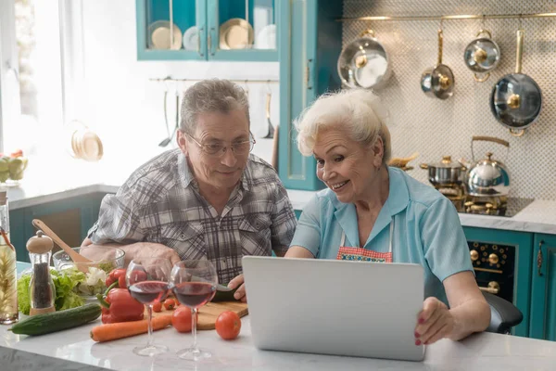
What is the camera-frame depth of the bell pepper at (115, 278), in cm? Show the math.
Opposite edges: (117, 268), (107, 287)
Actual span across the line of sight ≈ 5.5 cm
Apparent span = √((117 − 107)² + (287 − 268)²) = 21 px
Focal length ≈ 710 px
Distance from the camera = focal length × actual span ÷ apparent span = 710 × 5.5 ÷ 21 = 186.0 cm
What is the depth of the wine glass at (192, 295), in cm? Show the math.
Opposite edges: (191, 259), (201, 359)
Actual span across the line of sight ≈ 20.6 cm
Apparent span = √((201 − 191)² + (359 − 259)²) = 100 px
Distance from the camera = focal length × actual span ÷ apparent span = 710 × 20.6 ÷ 100 = 146.3 cm
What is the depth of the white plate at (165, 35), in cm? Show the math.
Opposite edges: (148, 35), (182, 35)
Actual span across the line of sight ≈ 19.2 cm
Apparent span = 182 − 148 = 34 px
Distance from the camera = focal length × actual span ÷ apparent span = 710 × 19.2 ÷ 34 = 400.9 cm
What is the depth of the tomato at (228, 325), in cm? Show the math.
Opposite edges: (228, 310), (228, 340)
Actual span across the line of sight ≈ 6.8 cm
Apparent span = 340 − 310 = 30 px
Distance from the camera = focal length × actual span ÷ apparent span = 710 × 6.8 ÷ 30 = 160.9 cm
